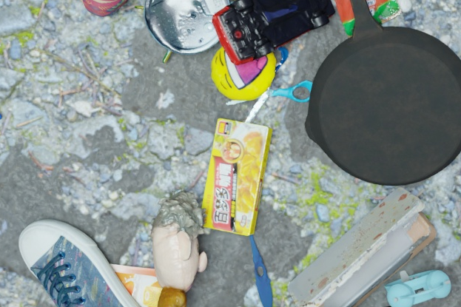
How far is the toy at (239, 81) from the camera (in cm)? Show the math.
Edge pixels: (211, 73), (275, 73)
Actual size across the line of sight ~ 9.0 cm
Size in the image = 275 - 211 = 64 px
Focal length ~ 680 px
Distance = focal length * actual size / size in the image = 680 * 9.0 / 64 = 95.6 cm
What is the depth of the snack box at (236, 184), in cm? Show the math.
Edge pixels: (244, 122), (226, 232)
Actual size across the line of sight ~ 15.4 cm
Size in the image = sqrt((244 - 226)**2 + (232 - 122)**2) = 111 px
Distance = focal length * actual size / size in the image = 680 * 15.4 / 111 = 94.3 cm
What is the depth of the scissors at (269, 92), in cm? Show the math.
Edge pixels: (283, 47), (228, 104)
Actual size across the line of sight ~ 11.3 cm
Size in the image = sqrt((283 - 228)**2 + (104 - 47)**2) = 79 px
Distance = focal length * actual size / size in the image = 680 * 11.3 / 79 = 97.3 cm
